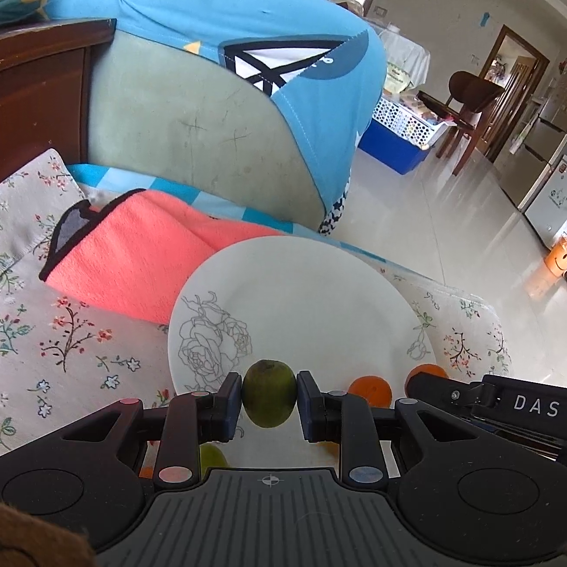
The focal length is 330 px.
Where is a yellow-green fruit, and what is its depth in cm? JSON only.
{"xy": [213, 455], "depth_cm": 14.3}
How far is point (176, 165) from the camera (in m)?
0.341
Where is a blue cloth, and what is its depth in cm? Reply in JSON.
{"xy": [292, 87], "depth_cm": 25.2}
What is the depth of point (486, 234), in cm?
148.1
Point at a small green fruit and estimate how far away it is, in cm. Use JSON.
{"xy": [269, 385], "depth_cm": 13.4}
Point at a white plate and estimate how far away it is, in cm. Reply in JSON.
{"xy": [292, 296], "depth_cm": 25.2}
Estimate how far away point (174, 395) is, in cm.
18.8
